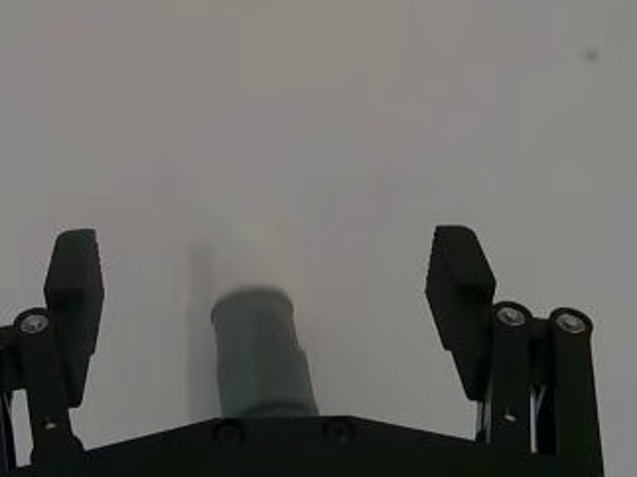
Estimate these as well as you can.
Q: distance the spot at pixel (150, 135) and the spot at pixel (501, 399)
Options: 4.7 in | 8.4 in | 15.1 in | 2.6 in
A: 8.4 in
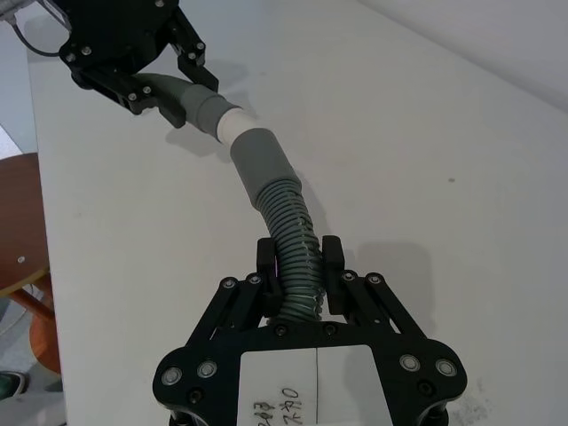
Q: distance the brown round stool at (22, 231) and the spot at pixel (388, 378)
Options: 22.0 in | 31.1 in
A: 31.1 in
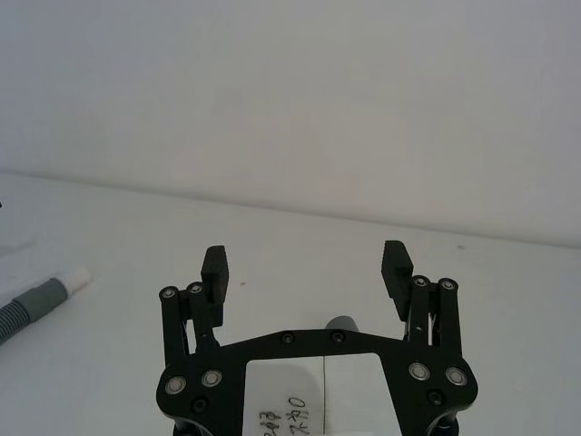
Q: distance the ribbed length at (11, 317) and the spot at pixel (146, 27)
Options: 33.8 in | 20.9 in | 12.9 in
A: 12.9 in
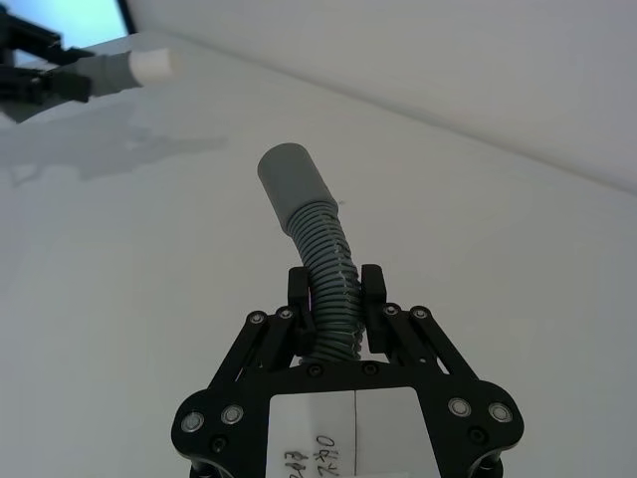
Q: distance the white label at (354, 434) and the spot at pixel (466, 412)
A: 1.2 in.
